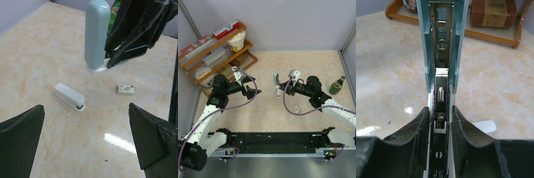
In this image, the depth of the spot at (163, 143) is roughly 81 mm.
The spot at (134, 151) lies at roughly 374 mm from the camera.
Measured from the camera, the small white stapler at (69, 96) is 396 mm away.
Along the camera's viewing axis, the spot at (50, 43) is 590 mm out.
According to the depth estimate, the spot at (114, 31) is 244 mm from the camera.
